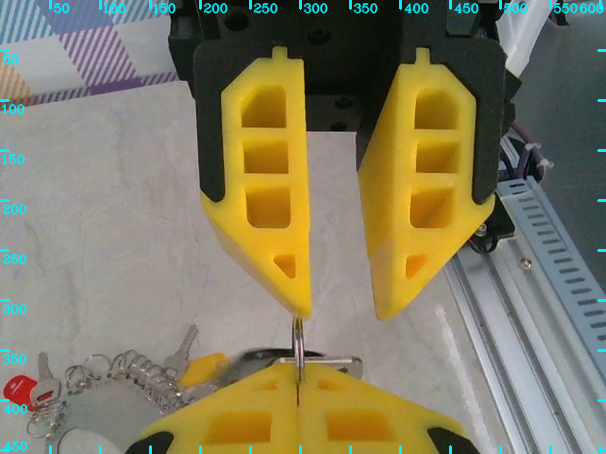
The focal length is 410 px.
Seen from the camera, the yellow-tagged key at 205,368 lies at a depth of 358 mm.
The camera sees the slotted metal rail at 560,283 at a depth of 376 mm.
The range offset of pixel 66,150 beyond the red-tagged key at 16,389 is 190 mm.
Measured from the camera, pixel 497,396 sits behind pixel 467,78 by 229 mm.
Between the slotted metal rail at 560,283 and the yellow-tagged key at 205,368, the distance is 333 mm.
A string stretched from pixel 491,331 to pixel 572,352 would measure 64 mm.
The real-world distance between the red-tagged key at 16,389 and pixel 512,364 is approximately 440 mm.
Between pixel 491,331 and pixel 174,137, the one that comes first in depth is pixel 491,331.
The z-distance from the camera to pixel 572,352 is 340 mm.
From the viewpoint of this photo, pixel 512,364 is 339 mm away.
